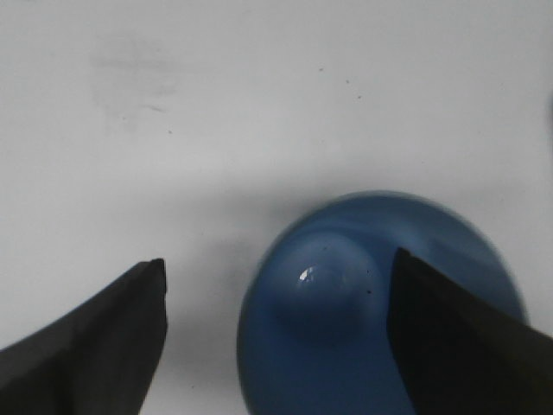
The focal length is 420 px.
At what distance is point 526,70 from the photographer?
0.212 meters

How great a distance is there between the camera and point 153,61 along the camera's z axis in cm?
19.4

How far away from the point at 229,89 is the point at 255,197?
0.051m

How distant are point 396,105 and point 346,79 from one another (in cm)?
2.6

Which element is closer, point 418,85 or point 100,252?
point 100,252

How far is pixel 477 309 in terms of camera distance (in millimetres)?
84

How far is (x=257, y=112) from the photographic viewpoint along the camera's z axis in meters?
0.196

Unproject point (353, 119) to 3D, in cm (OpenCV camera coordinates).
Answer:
(3.6, -3.2, 20.0)

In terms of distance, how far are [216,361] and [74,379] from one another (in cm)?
12.0

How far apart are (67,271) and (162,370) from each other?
0.188ft

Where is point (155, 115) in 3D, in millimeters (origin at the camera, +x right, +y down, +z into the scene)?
(-55, -33, 191)

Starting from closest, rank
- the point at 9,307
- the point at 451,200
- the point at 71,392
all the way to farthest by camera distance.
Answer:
the point at 71,392, the point at 9,307, the point at 451,200

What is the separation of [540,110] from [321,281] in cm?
13.7

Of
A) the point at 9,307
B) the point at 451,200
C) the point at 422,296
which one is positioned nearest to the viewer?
the point at 422,296

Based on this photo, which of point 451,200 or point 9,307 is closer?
point 9,307

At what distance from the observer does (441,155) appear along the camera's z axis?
202 mm

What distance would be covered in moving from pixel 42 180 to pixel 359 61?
152 mm

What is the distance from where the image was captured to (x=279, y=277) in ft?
0.617

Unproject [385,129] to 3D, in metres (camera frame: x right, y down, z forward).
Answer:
(0.051, -0.028, 0.201)

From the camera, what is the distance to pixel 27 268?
0.179 metres

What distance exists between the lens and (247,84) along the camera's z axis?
19.7 centimetres

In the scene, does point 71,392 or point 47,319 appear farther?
point 47,319

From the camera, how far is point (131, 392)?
91 millimetres
